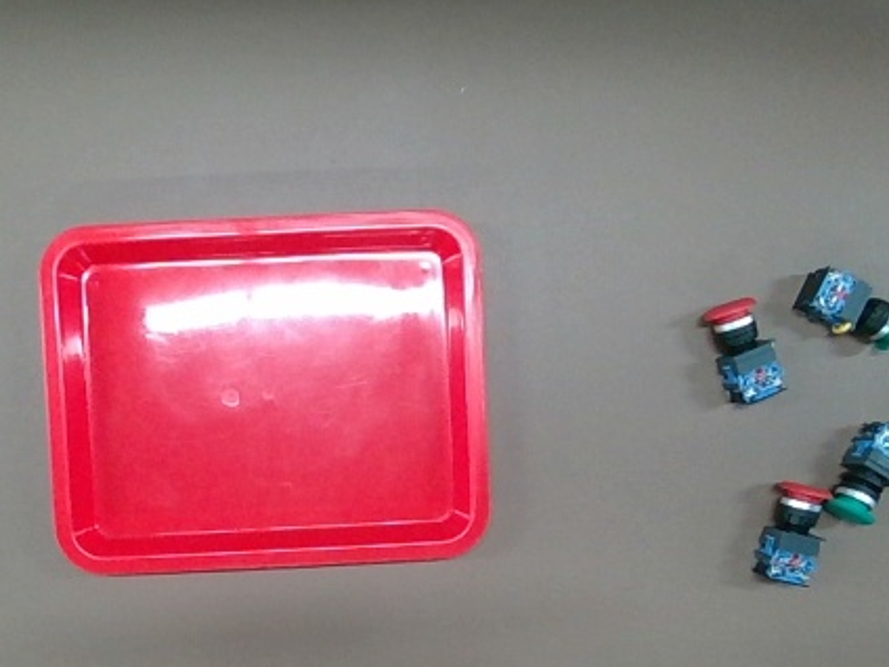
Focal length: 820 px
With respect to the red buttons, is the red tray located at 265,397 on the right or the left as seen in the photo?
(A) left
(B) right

(A) left

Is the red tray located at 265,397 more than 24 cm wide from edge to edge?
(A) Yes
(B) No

(A) Yes

